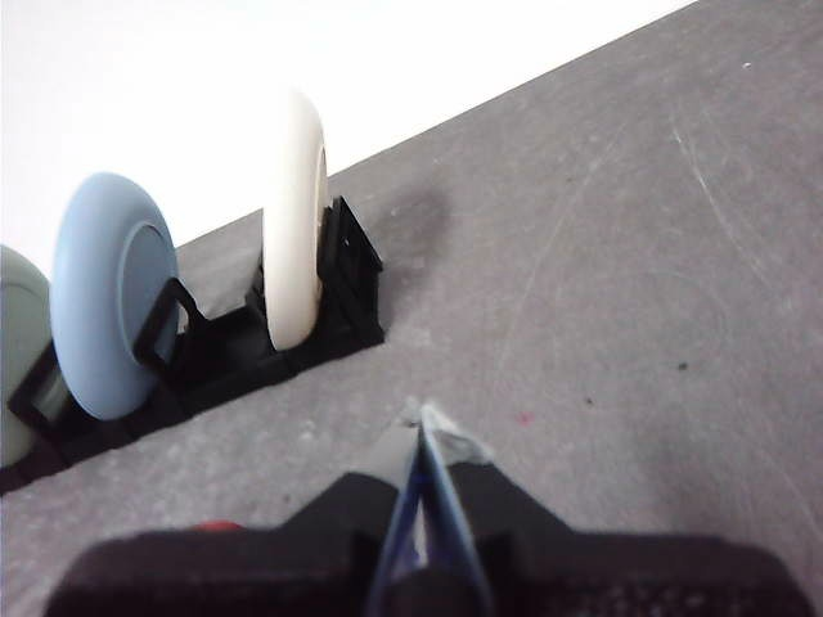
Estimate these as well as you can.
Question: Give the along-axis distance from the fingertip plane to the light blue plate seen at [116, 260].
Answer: 287 mm

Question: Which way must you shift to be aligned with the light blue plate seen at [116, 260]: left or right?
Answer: Left

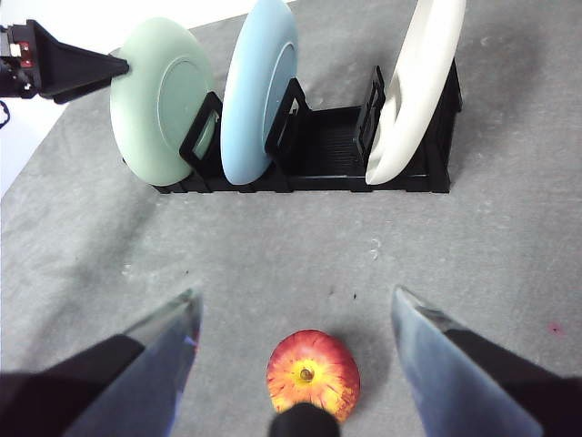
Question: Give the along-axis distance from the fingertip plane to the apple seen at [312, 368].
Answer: 129 mm

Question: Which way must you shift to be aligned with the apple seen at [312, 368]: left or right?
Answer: Right

